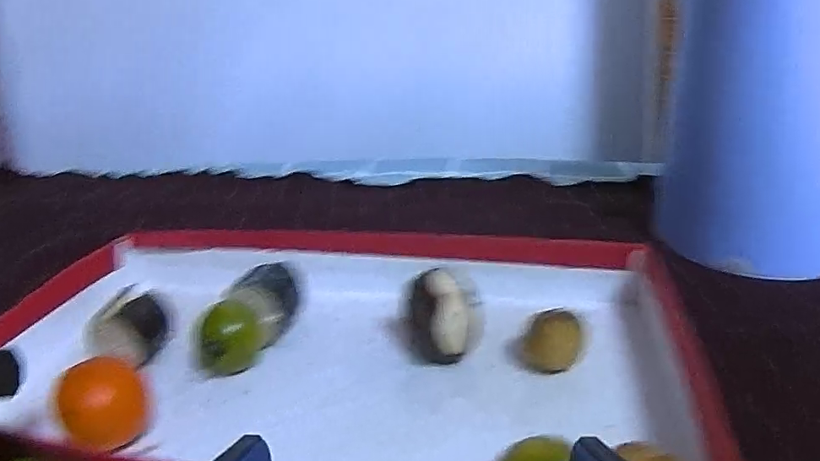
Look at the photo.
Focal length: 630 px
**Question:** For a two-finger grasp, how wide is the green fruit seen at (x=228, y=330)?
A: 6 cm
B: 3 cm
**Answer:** B

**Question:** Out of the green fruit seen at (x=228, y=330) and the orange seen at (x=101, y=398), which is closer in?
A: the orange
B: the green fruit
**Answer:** A

